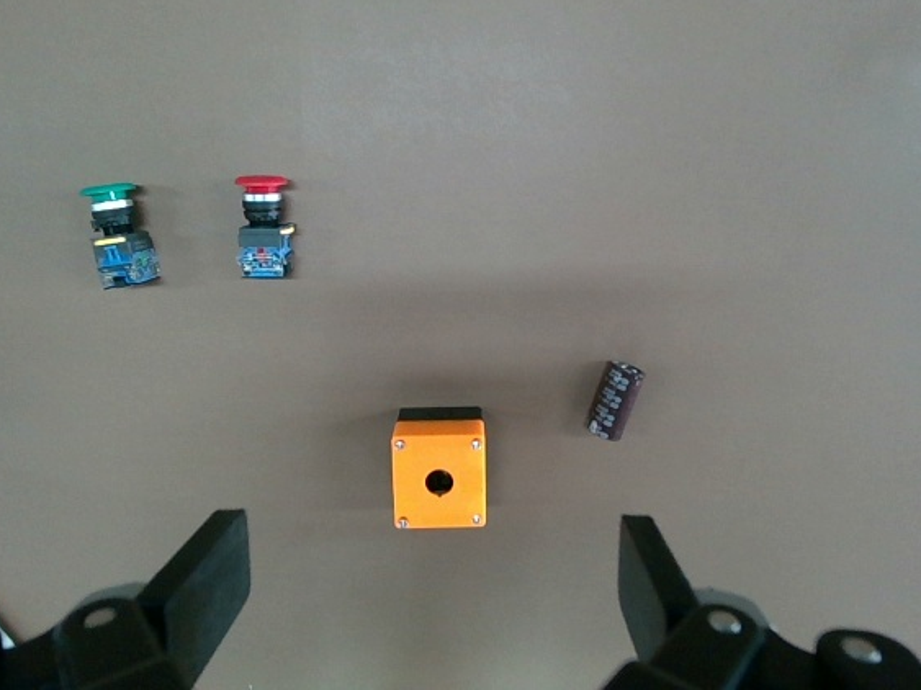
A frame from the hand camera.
To give the red cap at (257, 183) more sideways clearance from the small black cylinder at (620, 380), which way should the red cap at (257, 183) be slid in the image, left or right? left
Which is safer from a crop that removes the top part of the photo, the small black cylinder at (620, 380) or the red cap at (257, 183)? the small black cylinder
For an arm entering from the left edge of the camera's view, which of the small black cylinder at (620, 380) or the red cap at (257, 183) is first in line? the red cap
If someone viewed this photo upside down, would the small black cylinder at (620, 380) look higher than the red cap at (257, 183) to them? yes
